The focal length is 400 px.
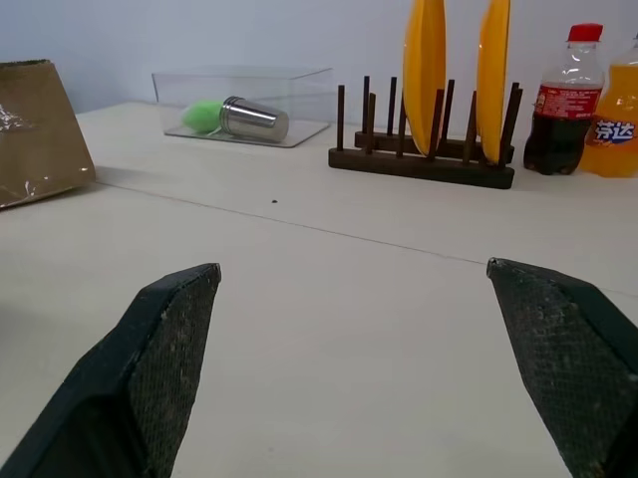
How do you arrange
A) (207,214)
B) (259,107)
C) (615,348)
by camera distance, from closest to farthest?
(615,348), (207,214), (259,107)

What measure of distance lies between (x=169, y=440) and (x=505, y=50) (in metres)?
0.40

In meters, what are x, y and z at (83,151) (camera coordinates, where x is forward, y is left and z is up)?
(0.410, 0.243, 0.093)

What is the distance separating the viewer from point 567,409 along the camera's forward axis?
0.07 metres

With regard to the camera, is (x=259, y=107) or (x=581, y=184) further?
(x=259, y=107)

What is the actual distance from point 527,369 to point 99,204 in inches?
15.96

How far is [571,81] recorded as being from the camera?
419 mm

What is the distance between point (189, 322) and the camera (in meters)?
0.08

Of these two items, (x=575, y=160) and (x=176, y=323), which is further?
(x=575, y=160)

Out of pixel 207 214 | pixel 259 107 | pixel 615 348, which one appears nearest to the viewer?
pixel 615 348

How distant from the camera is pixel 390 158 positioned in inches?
17.52

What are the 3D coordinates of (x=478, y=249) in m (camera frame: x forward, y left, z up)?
(0.299, -0.126, -0.007)

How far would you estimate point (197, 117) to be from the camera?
59.5cm

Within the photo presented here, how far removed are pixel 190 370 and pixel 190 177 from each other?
0.40m

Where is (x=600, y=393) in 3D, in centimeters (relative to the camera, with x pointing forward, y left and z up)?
(6.4, -4.7, -2.5)

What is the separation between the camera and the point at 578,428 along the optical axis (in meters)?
0.07

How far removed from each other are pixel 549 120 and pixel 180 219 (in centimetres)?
41.1

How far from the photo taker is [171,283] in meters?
0.08

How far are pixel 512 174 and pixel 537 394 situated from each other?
373 mm

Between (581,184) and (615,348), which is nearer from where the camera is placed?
(615,348)

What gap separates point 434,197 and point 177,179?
0.28 metres

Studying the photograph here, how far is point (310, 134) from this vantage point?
1.956 ft

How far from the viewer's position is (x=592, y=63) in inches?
16.28
